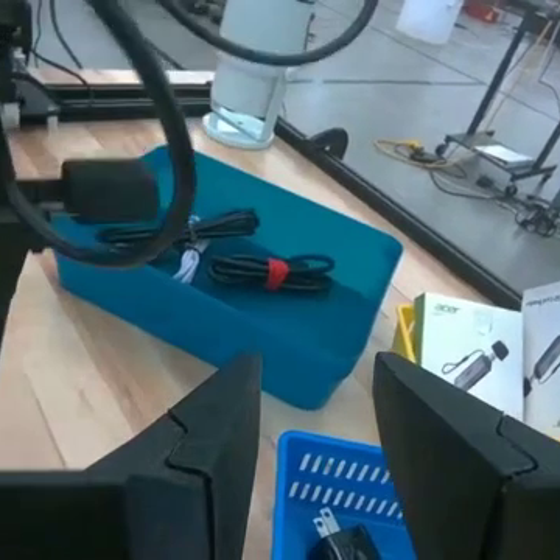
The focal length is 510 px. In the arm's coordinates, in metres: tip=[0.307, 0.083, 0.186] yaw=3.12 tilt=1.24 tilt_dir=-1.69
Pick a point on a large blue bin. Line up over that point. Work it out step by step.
Large blue bin: pixel (301, 304)
Spot straight below the gripper: below the image
Error right in the image ≈ 0.074 m
Error up in the image ≈ 0.272 m
Image right, in the arm's axes = (cos(yaw), sin(yaw)) = (cos(3.12), sin(3.12)) = (-1.000, 0.022)
Image up, in the arm's axes = (-sin(yaw), cos(yaw)) = (-0.022, -1.000)
Move = error right × image right + error up × image up = 0.074 × (-1.000, 0.022) + 0.272 × (-0.022, -1.000) = (-0.080, -0.270) m
Goal = tip + move = (0.307, 0.083) + (-0.080, -0.270) = (0.227, -0.187) m
Length of the move = √((-0.080)² + (-0.270)²) = 0.282 m
Lined up already (within 0.02 m)? 0.282 ≥ 0.02, so no
